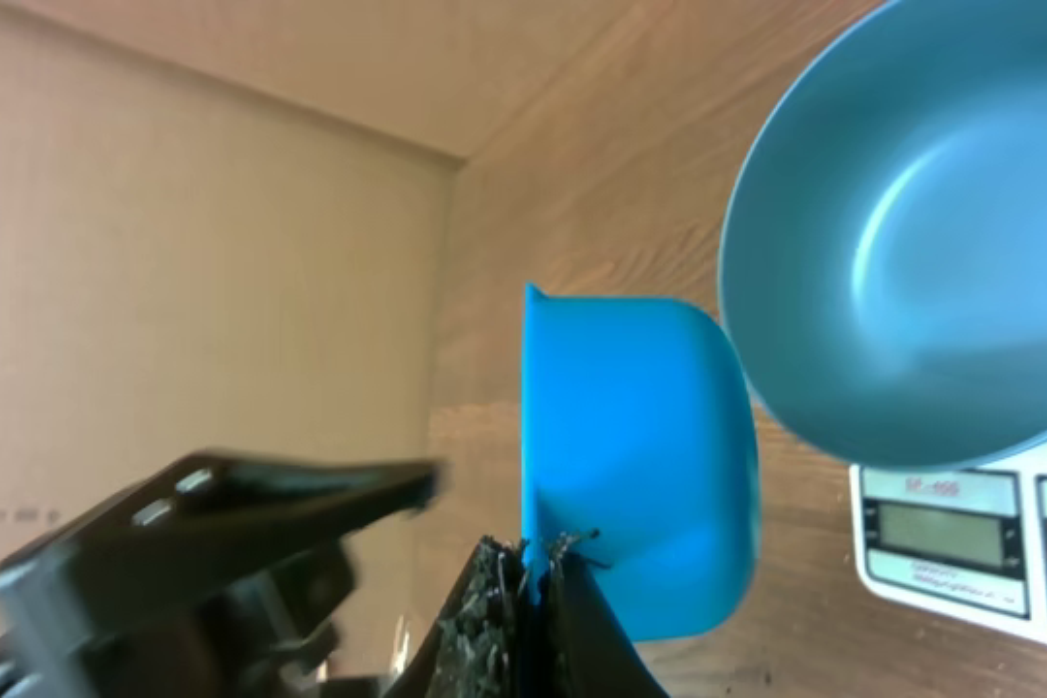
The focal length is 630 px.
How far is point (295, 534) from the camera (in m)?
0.136
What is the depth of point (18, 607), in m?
0.118
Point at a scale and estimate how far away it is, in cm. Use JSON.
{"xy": [1016, 543], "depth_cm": 23.9}
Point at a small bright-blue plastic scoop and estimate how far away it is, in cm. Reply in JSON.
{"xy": [640, 472], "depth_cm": 11.2}
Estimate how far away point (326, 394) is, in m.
0.835
